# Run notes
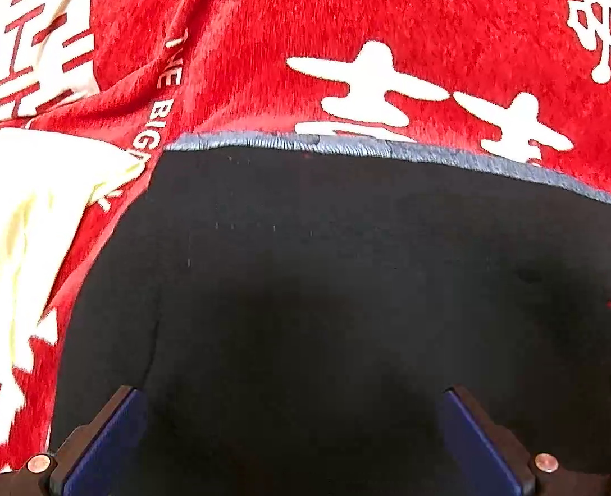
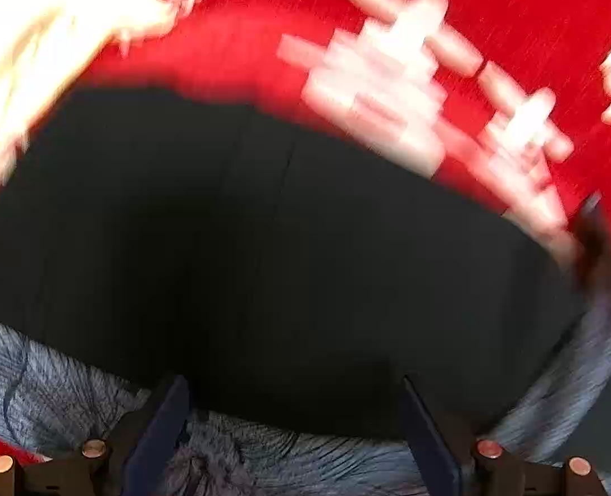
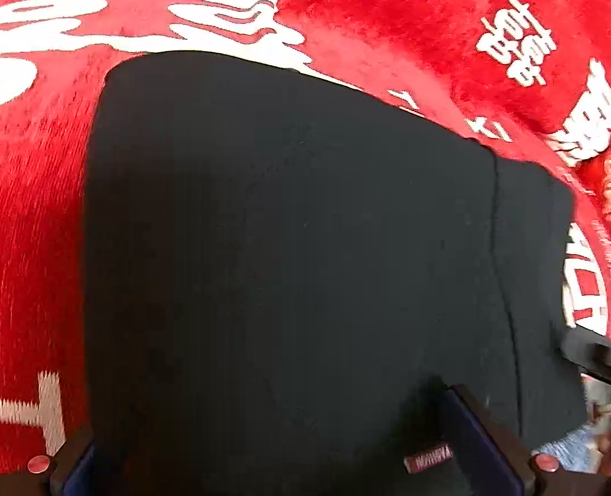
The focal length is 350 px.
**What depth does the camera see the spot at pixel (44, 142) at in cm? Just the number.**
12.5

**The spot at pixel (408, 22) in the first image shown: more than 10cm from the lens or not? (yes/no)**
yes

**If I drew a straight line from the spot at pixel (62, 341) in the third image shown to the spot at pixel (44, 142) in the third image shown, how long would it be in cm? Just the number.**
9.6

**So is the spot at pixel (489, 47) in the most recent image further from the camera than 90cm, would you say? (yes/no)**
no

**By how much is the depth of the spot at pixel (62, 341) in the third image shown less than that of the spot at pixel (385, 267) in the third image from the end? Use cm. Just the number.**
10.0

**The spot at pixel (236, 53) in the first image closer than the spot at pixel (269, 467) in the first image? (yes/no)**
no

